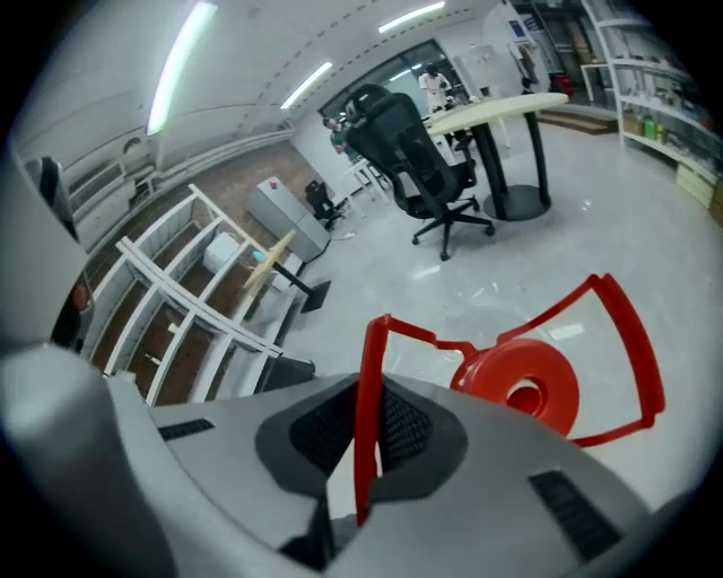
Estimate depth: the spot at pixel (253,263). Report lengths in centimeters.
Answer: 236 centimeters
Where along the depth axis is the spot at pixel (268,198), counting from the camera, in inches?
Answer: 86 inches
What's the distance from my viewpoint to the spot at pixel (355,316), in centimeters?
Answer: 139 centimeters
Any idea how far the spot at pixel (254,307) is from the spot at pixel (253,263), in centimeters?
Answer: 70 centimeters
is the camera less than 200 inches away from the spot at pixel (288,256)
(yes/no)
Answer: Yes
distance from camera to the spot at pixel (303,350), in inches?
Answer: 61 inches
